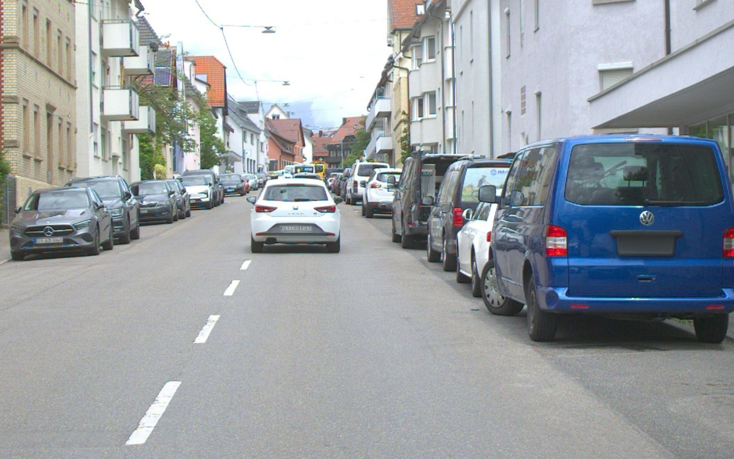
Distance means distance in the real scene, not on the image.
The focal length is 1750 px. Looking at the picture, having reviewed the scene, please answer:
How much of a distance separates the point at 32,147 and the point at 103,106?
17944 mm

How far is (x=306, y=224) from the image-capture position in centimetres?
3290

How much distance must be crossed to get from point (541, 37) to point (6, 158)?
15327 millimetres

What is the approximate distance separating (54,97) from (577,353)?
4253 cm

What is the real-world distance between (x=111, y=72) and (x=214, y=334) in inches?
2238

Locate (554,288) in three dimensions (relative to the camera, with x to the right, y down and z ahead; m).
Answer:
(1.73, 0.54, 16.22)

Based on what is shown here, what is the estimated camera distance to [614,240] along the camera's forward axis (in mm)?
15779

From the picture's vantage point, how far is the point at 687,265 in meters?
15.8

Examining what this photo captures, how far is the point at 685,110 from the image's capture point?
26658 millimetres

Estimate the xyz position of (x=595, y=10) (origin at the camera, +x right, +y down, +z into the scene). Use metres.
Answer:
(5.31, -5.03, 40.66)

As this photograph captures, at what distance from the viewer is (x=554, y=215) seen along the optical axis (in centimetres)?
1603

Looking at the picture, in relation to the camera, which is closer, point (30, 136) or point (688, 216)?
point (688, 216)

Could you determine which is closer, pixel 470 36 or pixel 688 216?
pixel 688 216

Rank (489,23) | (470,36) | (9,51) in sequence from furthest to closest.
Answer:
(470,36)
(489,23)
(9,51)

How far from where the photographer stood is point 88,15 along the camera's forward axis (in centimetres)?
6477

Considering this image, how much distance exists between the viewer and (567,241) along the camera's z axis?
16.0m

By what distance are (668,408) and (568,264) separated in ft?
13.2

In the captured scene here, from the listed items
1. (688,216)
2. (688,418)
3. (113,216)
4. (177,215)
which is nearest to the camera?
(688,418)

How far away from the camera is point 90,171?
212 feet

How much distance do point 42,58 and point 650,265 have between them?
1618 inches

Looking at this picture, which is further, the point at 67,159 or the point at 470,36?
the point at 470,36

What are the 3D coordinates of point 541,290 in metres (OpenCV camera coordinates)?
(1.69, 0.58, 17.00)

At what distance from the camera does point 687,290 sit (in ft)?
51.8
